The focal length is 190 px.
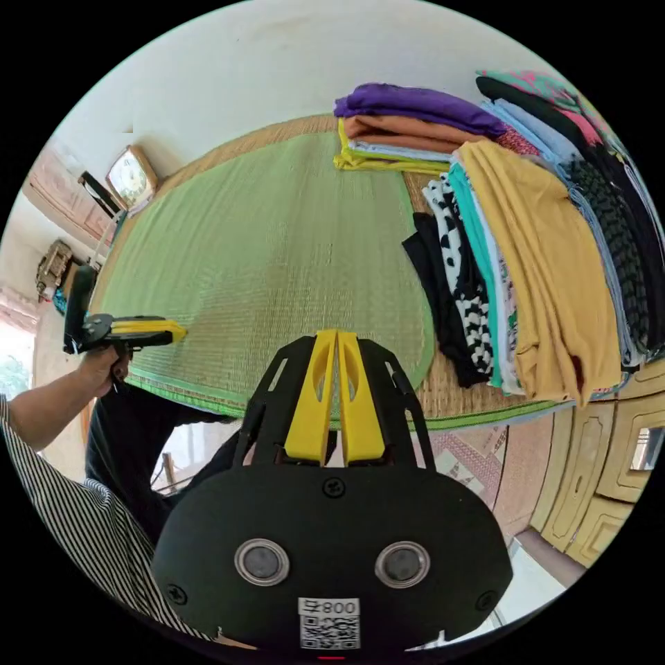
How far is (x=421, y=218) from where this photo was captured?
25.3cm

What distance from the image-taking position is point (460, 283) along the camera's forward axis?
0.19 meters
